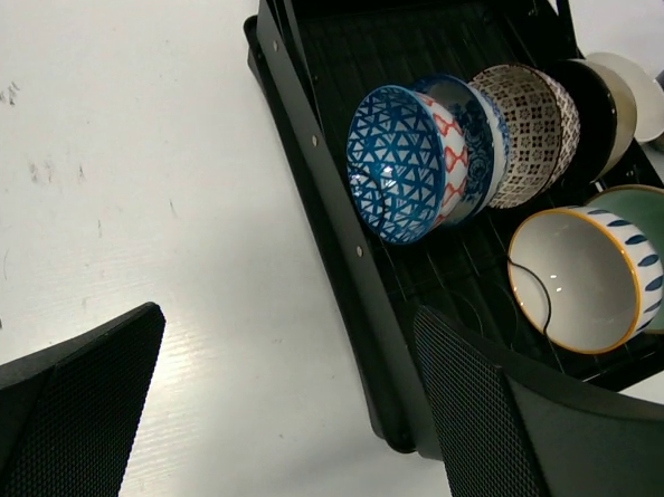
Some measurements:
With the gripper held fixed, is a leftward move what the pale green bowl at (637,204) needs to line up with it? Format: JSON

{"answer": true}

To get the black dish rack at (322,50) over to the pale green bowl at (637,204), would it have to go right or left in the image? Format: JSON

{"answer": "right"}

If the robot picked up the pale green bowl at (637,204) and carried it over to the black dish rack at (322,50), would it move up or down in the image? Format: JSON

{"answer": "up"}

